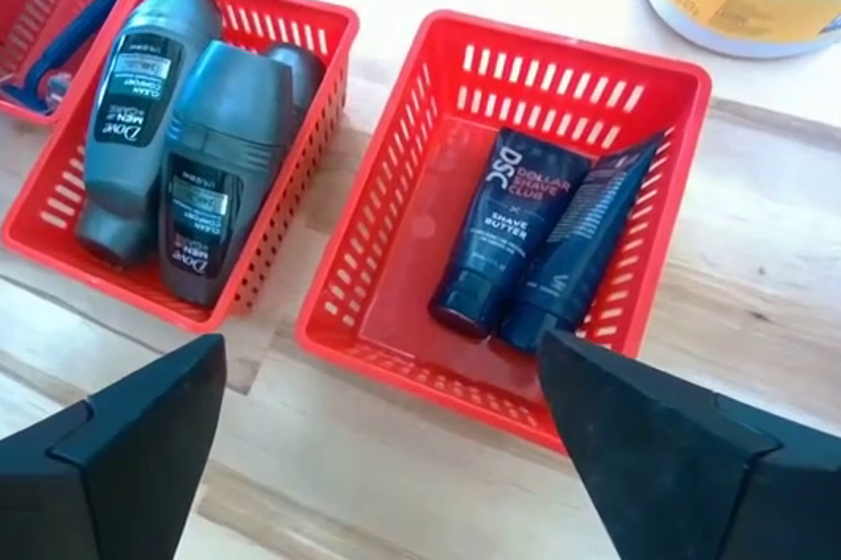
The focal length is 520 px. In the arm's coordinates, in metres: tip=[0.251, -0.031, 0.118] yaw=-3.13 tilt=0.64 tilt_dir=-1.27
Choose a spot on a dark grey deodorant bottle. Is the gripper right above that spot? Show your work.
Dark grey deodorant bottle: pixel (228, 139)
Spot straight below the gripper: (422, 381)
Error right in the image ≈ -0.066 m
Error up in the image ≈ 0.087 m
Image right, in the arm's axes = (cos(yaw), sin(yaw)) = (cos(-3.13), sin(-3.13)) = (-1.000, -0.012)
Image up, in the arm's axes = (-sin(yaw), cos(yaw)) = (0.012, -1.000)
Move = error right × image right + error up × image up = -0.066 × (-1.000, -0.012) + 0.087 × (0.012, -1.000) = (0.067, -0.086) m
New position = tip + move = (0.251, -0.031) + (0.067, -0.086) = (0.318, -0.117) m
Distance to move = √(0.067² + (-0.086)²) = 0.109 m
Lined up (within 0.02 m)? 0.109 ≥ 0.02, so no
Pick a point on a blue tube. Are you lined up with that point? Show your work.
Blue tube: pixel (571, 265)
Spot straight below the gripper: (422, 381)
Error right in the image ≈ 0.060 m
Error up in the image ≈ 0.046 m
Image right, in the arm's axes = (cos(yaw), sin(yaw)) = (cos(-3.13), sin(-3.13)) = (-1.000, -0.012)
Image up, in the arm's axes = (-sin(yaw), cos(yaw)) = (0.012, -1.000)
Move = error right × image right + error up × image up = 0.060 × (-1.000, -0.012) + 0.046 × (0.012, -1.000) = (-0.059, -0.047) m
New position = tip + move = (0.251, -0.031) + (-0.059, -0.047) = (0.192, -0.078) m
Distance to move = √((-0.059)² + (-0.047)²) = 0.075 m
Lined up (within 0.02 m)? 0.075 ≥ 0.02, so no
